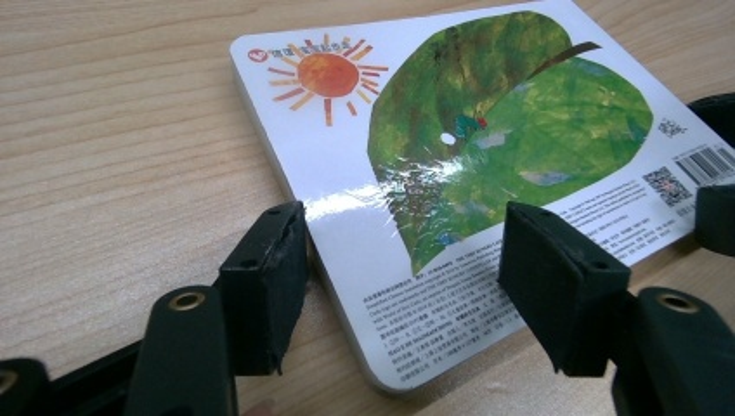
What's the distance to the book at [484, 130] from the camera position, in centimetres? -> The depth is 13.1 cm.
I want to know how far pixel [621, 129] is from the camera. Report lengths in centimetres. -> The camera is 15.1 cm from pixel [621, 129].
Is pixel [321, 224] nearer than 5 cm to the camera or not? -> No.
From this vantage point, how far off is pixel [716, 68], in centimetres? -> I'd estimate 22.6 cm.
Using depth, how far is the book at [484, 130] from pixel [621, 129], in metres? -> ~0.065 m
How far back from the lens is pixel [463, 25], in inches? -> The depth is 6.6 in.
